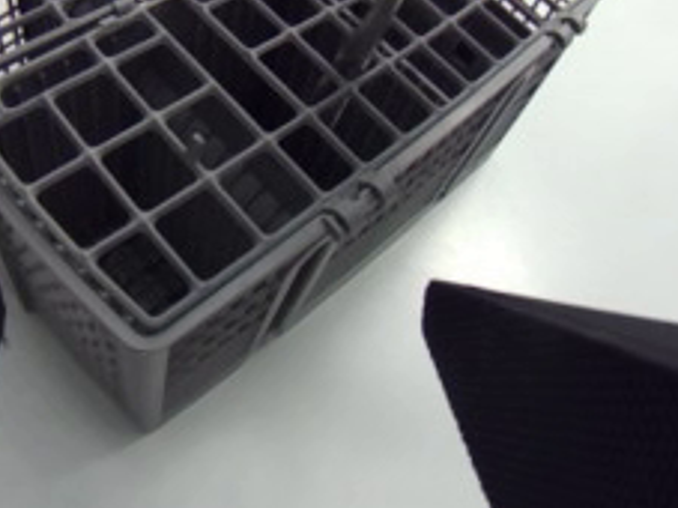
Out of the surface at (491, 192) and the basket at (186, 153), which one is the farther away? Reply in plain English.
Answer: In this photo, of the surface at (491, 192) and the basket at (186, 153), the more distant one is the surface at (491, 192).
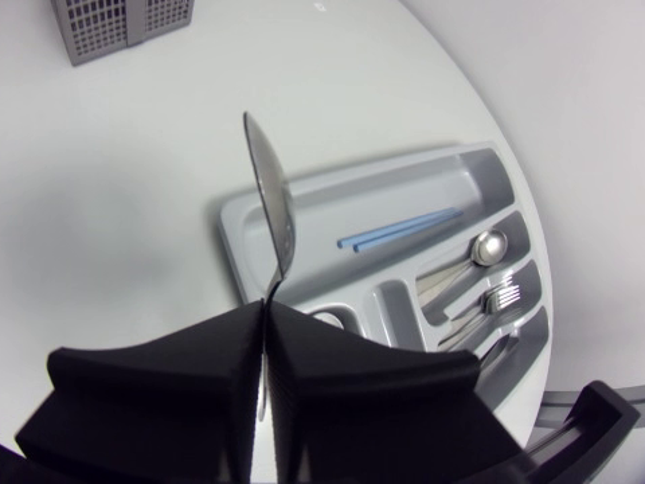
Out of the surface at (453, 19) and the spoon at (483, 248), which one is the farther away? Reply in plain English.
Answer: In this photo, of the surface at (453, 19) and the spoon at (483, 248), the more distant one is the surface at (453, 19).
